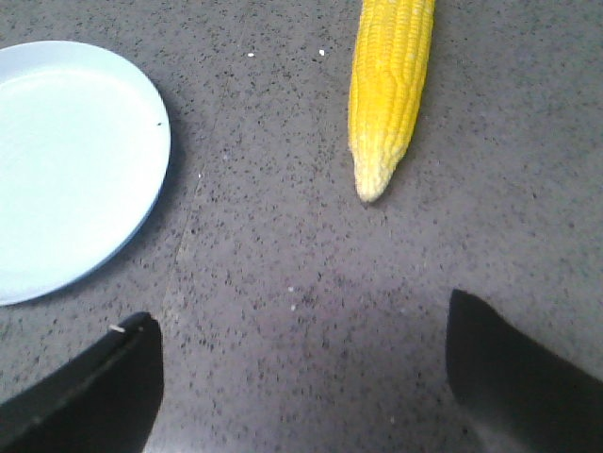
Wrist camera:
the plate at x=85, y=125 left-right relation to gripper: left
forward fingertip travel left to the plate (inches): 8.9
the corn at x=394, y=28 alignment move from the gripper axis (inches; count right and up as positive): +2.2, +3.1
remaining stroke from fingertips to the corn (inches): 8.9
